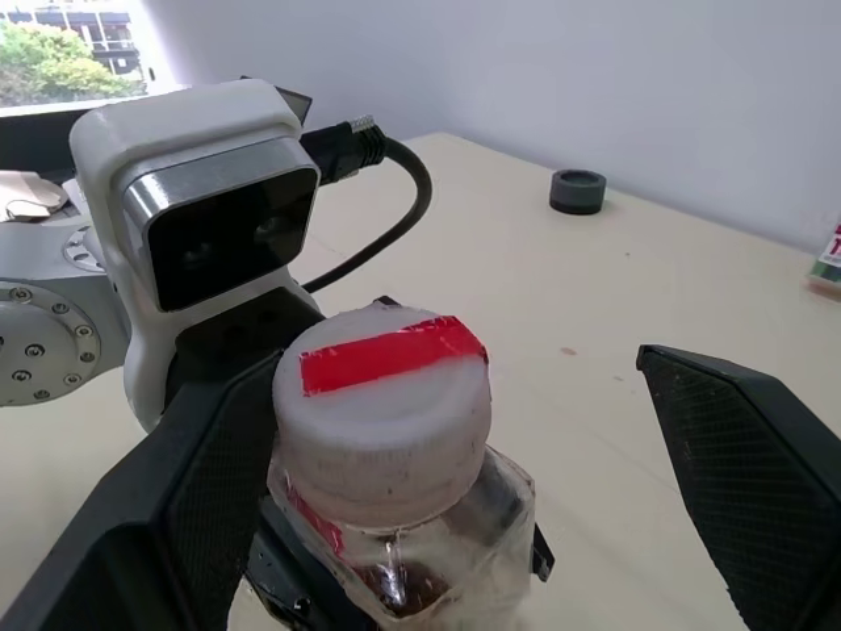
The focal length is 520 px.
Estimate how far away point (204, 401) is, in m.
0.074
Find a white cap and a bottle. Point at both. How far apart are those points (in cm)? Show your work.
White cap: pixel (384, 452), depth ~ 8.6 cm
Bottle: pixel (389, 485), depth ~ 8.9 cm
Gap in the image plane ~ 0.6 cm
Depth gap = 8.9 - 8.6 = 0.3 cm
Straight-line distance = sqrt(gap in the image plane**2 + depth gap**2) = sqrt(0.6**2 + 0.3**2) = 0.7 cm
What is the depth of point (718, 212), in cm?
62.8
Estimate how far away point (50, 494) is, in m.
0.293
